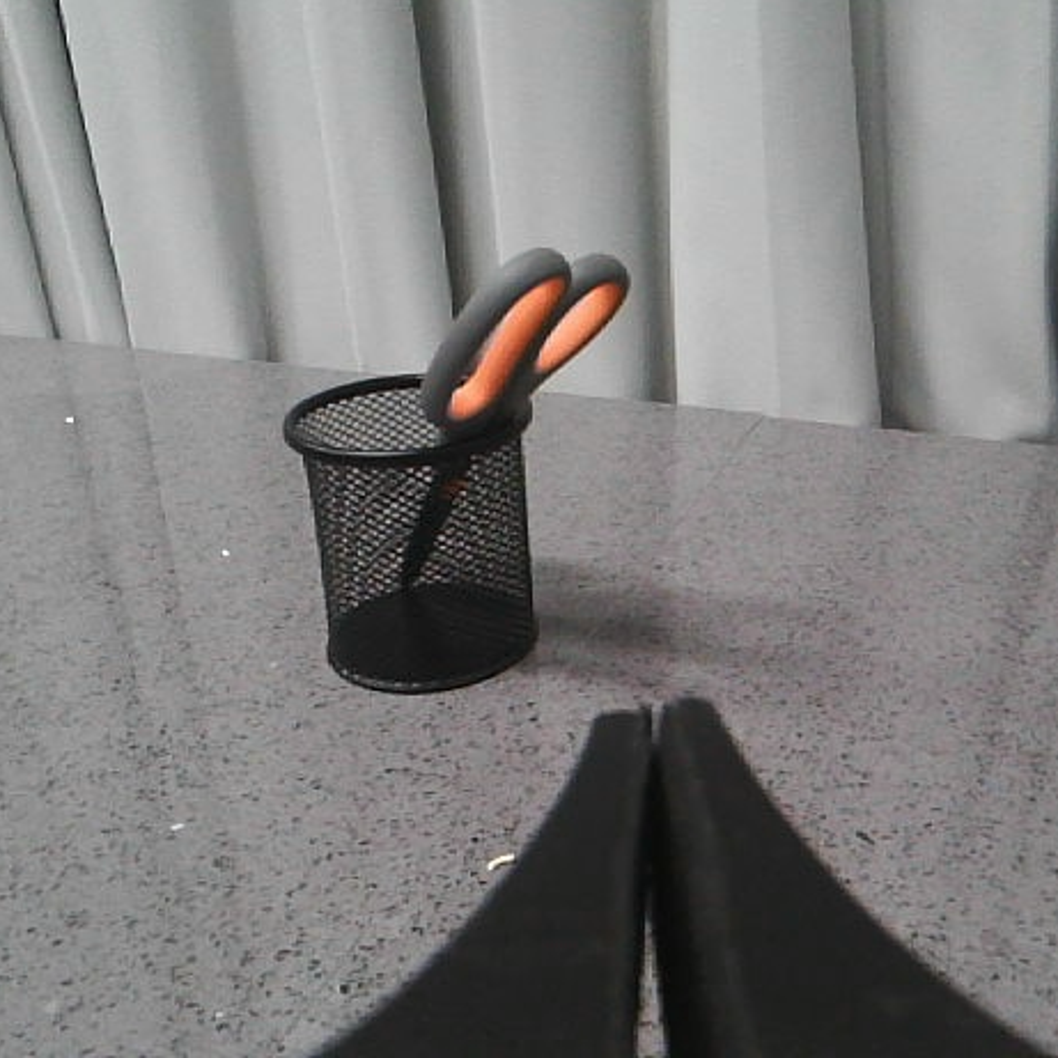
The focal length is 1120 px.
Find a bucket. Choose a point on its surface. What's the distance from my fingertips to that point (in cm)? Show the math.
Where the fingertips would meet: pixel (667, 788), depth ≈ 11.7 cm
Bucket: pixel (423, 542), depth ≈ 39.3 cm
Ahead = object depth − fingertip depth = 39.3 − 11.7 = 27.6 cm
Right of the fingertips ≈ -8.4 cm
Down from the fingertips ≈ -1.1 cm
Total distance = √(ahead² + right² + down²) = √(27.6² + (-8.4)² + (-1.1)²) = 28.9 cm
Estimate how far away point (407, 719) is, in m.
0.397
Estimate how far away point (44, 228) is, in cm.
83.6
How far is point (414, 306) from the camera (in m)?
0.753
